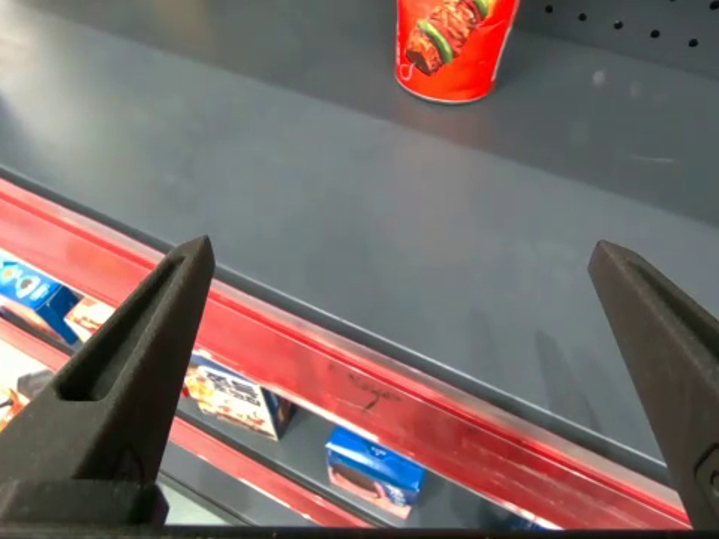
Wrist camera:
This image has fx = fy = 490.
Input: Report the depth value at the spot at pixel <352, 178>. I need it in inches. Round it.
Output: 11
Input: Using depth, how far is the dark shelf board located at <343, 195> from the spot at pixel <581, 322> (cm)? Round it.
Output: 14
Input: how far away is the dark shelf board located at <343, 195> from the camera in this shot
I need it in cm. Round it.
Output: 27
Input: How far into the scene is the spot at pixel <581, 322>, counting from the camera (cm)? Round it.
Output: 24
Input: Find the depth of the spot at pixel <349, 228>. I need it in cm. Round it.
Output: 26
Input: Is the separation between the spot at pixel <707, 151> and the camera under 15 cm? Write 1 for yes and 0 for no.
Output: 0
